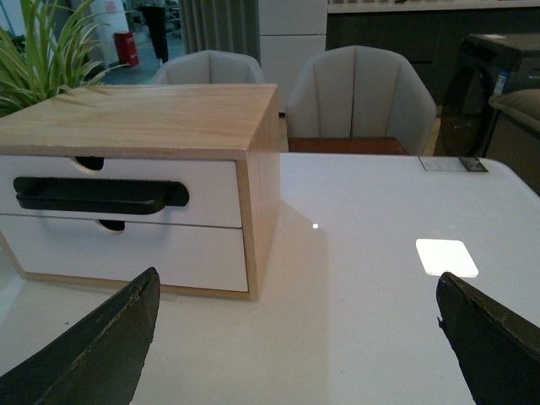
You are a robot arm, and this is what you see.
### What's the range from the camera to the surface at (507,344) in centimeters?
7.3 centimetres

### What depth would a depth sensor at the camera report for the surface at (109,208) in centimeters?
33.8 centimetres

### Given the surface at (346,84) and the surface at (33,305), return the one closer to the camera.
The surface at (33,305)

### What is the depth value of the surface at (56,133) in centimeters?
38.7 centimetres

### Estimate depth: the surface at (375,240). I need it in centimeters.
55.3 centimetres

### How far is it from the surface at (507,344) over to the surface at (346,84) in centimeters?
123.1 centimetres

